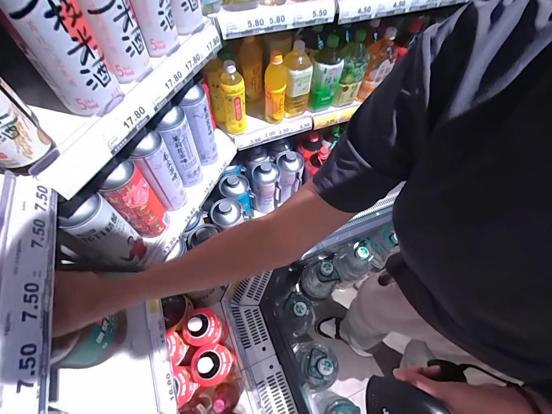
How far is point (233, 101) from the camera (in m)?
0.68
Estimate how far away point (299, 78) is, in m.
0.72
